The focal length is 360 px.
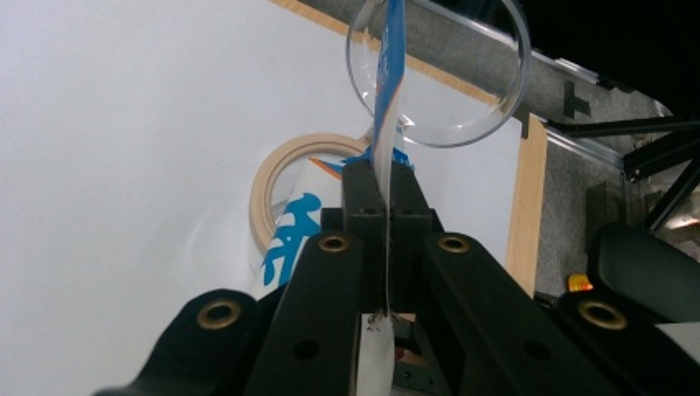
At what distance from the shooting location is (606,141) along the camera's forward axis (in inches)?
54.45

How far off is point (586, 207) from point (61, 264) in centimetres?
145.2

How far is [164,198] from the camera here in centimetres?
24.7

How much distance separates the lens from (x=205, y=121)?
0.909 ft

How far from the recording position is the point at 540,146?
1.266 ft

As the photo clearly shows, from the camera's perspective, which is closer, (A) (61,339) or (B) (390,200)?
(B) (390,200)

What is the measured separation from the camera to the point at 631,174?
1.330m

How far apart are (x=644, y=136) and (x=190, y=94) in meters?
1.752

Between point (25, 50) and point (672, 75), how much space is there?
5.470ft

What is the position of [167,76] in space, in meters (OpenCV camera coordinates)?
(-0.144, -0.096, 0.283)

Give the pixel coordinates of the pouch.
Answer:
(388, 75)

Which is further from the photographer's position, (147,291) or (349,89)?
(349,89)

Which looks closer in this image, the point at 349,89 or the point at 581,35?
the point at 349,89

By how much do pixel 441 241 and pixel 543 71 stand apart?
1.664m

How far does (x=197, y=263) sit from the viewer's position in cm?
23.8

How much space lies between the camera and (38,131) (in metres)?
0.242

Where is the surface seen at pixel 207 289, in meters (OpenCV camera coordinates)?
(-0.092, 0.060, 0.233)

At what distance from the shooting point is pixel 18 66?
0.837 ft
